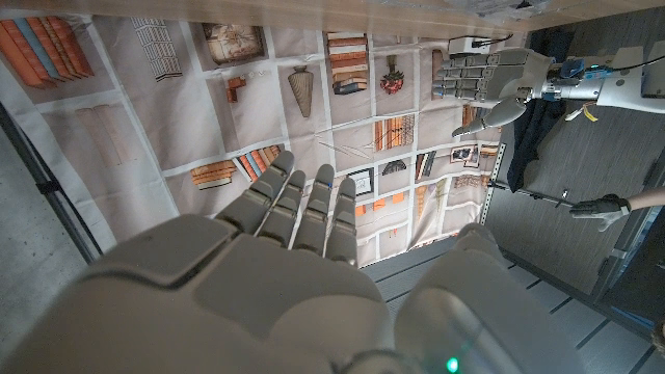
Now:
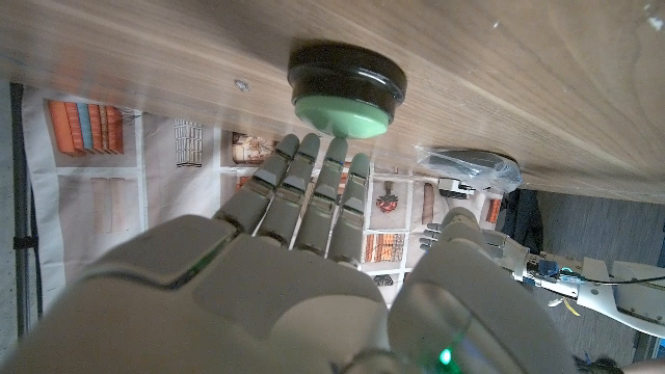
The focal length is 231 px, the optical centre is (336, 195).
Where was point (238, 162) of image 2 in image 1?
[220, 62]
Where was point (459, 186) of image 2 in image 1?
[473, 44]
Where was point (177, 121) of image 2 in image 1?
[134, 21]
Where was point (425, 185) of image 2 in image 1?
[433, 52]
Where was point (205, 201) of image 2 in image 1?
[200, 115]
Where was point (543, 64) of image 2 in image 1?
out of view
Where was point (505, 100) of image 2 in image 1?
out of view
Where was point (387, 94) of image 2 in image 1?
out of view
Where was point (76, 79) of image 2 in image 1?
out of view
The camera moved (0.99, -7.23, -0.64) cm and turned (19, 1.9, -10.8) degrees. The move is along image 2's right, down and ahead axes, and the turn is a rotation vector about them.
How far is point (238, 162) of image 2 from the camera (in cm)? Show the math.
Same point in image 1: (220, 62)
Lens distortion: small, but non-square pixels can throw off triangulation
Depth by eye ≈ 68.3 cm
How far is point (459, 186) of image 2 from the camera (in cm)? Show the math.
Same point in image 1: (473, 44)
Lens distortion: small, but non-square pixels can throw off triangulation
Depth by eye ≈ 97.5 cm
